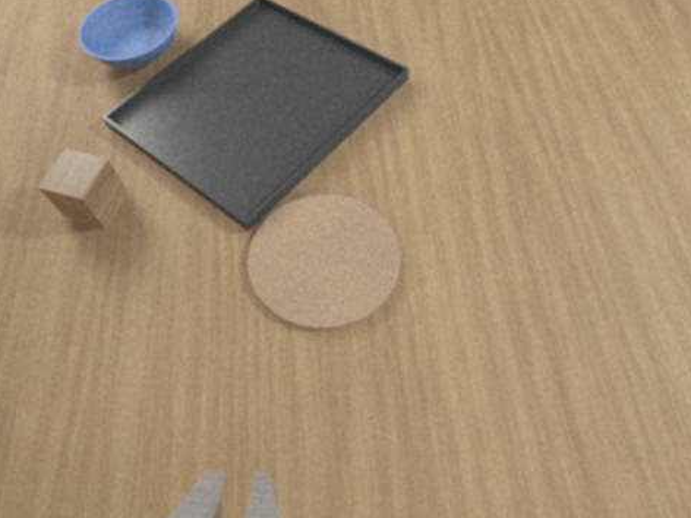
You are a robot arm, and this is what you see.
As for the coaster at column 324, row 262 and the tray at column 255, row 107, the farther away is the tray.
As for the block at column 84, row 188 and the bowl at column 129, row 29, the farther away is the bowl.
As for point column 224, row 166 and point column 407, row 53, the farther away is point column 407, row 53.
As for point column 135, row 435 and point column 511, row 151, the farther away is point column 511, row 151.
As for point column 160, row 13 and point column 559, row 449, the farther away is point column 160, row 13.
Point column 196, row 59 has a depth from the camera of 41 centimetres.
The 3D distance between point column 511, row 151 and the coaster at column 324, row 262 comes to 16 centimetres.
